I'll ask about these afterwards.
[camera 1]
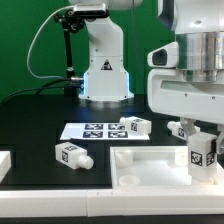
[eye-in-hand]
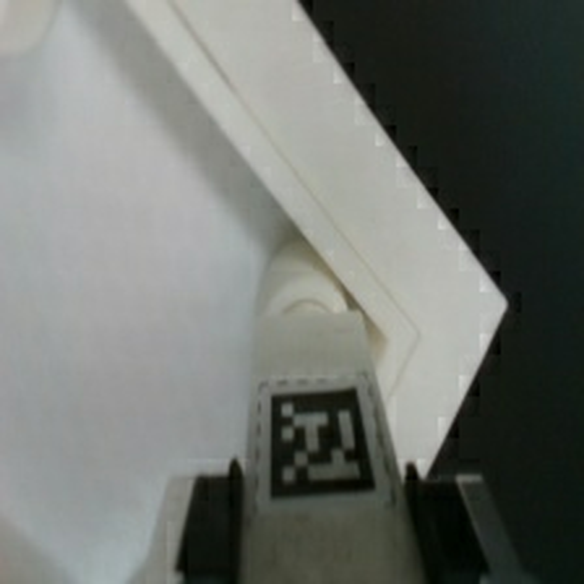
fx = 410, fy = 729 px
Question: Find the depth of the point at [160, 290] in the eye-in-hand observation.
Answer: The depth of the point at [160, 290] in the eye-in-hand observation is 14.8 cm.

